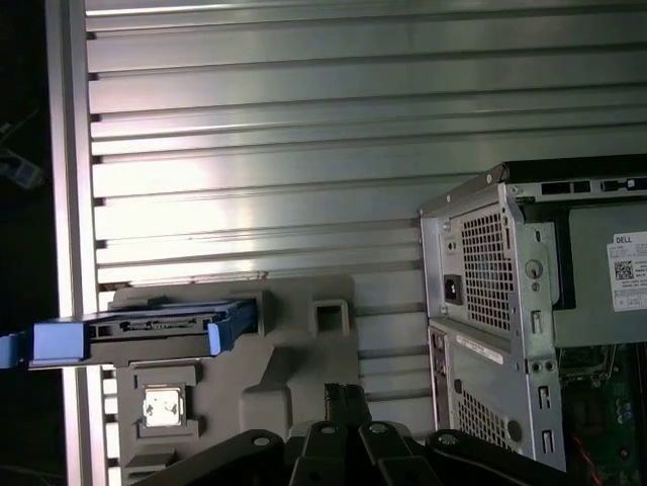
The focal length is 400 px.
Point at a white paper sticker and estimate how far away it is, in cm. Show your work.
Position in the image: (628, 250)
Opposite edges: (626, 233), (626, 310)
Span in the image = 310 - 233 = 77 px
Actual span ~ 4.3 cm
Depth = focal length * actual span / span in the image = 400 * 4.3 / 77 = 22.3 cm
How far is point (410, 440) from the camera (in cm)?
11.1
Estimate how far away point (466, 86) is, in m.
0.386
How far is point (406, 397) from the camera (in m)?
0.371
